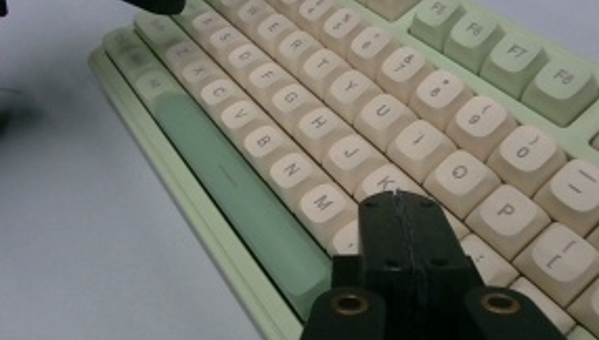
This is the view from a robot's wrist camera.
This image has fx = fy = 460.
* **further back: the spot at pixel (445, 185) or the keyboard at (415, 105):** the keyboard at (415, 105)
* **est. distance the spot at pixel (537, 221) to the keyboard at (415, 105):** 0.060 meters
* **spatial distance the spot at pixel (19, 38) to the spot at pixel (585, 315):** 0.367 meters
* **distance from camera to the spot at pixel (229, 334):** 0.163 meters
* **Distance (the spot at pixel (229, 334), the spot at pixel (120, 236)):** 0.073 meters
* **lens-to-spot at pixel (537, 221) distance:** 0.121 meters
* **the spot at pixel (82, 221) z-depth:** 0.217 meters
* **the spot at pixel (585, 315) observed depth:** 0.105 meters
